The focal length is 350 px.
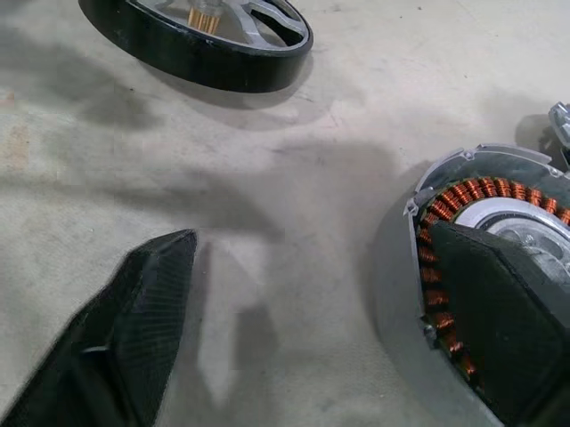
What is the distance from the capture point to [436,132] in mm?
165

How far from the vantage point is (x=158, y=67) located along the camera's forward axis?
122 mm

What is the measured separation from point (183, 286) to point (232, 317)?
24 millimetres

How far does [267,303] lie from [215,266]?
2.0 cm

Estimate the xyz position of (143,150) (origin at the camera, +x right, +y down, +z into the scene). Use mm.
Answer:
(-49, -22, 124)

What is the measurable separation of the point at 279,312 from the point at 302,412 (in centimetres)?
2.8

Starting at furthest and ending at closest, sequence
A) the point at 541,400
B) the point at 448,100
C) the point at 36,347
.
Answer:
the point at 448,100
the point at 36,347
the point at 541,400

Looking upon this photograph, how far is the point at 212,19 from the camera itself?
0.465 ft

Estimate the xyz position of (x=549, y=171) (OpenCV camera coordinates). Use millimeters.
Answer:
(101, -15, 130)

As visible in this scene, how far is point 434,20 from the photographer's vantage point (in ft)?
0.706

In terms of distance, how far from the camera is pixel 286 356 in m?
0.102

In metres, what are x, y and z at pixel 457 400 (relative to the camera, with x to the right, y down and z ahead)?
(0.045, 0.048, 0.088)

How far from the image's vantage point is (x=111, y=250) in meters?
0.105

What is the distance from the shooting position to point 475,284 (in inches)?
3.04

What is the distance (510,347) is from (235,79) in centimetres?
11.6

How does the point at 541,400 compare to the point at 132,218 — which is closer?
the point at 541,400

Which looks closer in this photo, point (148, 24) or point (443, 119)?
point (148, 24)

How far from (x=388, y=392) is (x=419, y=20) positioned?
0.209m

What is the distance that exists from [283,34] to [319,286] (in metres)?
0.118

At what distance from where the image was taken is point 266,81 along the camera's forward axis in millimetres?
138

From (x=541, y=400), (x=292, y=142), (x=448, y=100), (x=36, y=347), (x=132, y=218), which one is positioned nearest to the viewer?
(x=541, y=400)

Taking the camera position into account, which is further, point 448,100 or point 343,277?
point 448,100

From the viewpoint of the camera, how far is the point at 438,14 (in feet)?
0.720
